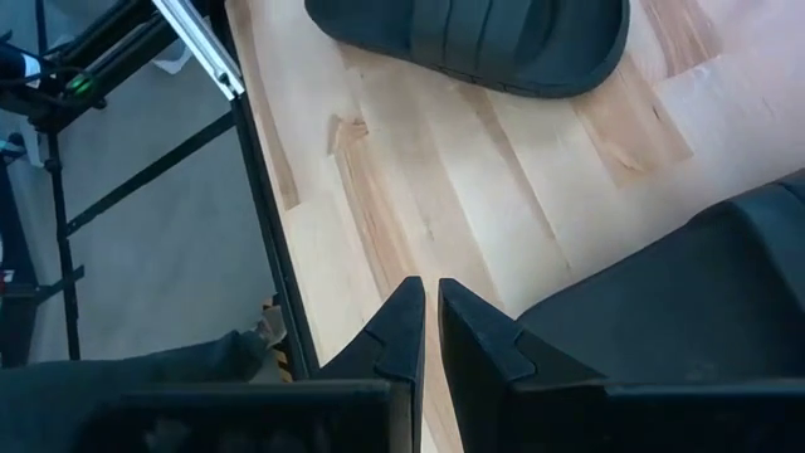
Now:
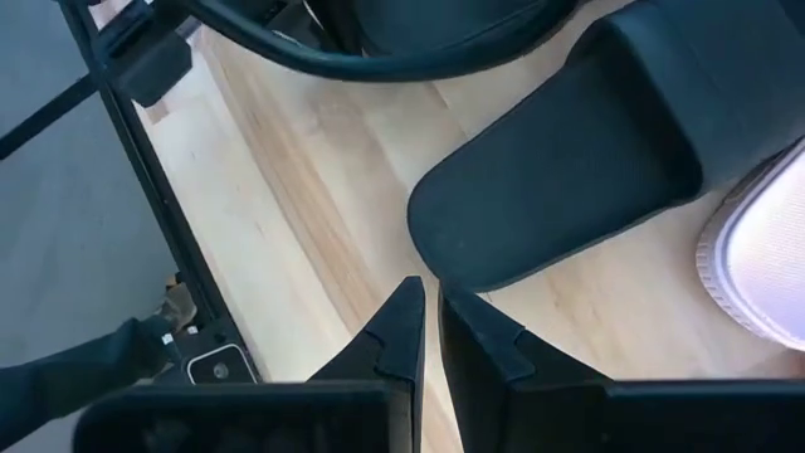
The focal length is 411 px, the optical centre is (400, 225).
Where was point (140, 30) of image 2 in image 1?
moved
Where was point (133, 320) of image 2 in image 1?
[235, 332]
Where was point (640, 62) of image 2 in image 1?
[771, 255]
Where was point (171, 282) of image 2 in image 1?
[268, 303]
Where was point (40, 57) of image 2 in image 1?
[197, 96]
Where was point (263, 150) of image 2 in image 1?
[375, 249]
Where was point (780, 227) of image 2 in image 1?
out of view
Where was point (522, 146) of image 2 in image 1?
[628, 299]
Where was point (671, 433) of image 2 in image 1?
on the gripper
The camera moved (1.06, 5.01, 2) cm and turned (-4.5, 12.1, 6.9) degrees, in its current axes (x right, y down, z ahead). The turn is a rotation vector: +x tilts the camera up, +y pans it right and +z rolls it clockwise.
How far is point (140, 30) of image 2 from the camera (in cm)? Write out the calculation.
Match in image 1: it moved, so can't triangulate
Depth ≈ 15.7 cm
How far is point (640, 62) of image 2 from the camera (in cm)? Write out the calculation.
Match in image 1: (771, 255)
Lens distortion: small
Without the rotation = (771, 255) rotated by (4.5, -12.1, -6.9) degrees = (636, 187)
Parallax in y = 187 − 62 = 125 px
Pixels from centre = 187 − 225 = -38 px
Depth = (focal length × move down − pixels from centre × move ahead) / parallax = (411 × 5.01 − (-38) × 2) / 125 = (2059.11 − (-76)) / 125 = 2135.11 / 125 = 17.1 cm
